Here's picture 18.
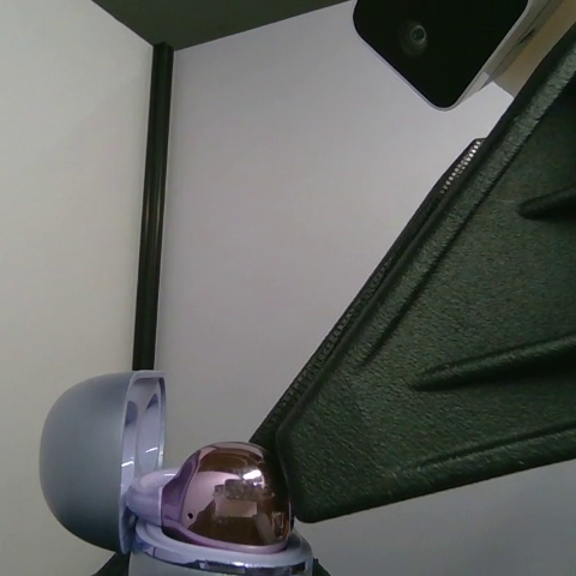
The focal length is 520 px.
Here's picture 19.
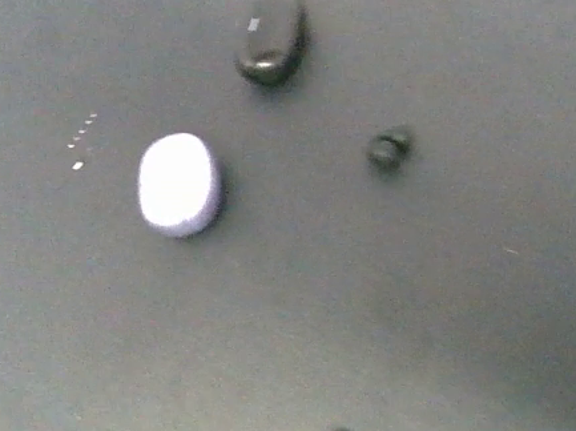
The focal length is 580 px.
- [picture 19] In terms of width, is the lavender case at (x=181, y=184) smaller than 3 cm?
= no
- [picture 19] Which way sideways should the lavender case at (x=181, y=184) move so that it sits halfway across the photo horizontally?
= right
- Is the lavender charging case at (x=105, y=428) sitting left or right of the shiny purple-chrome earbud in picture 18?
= left
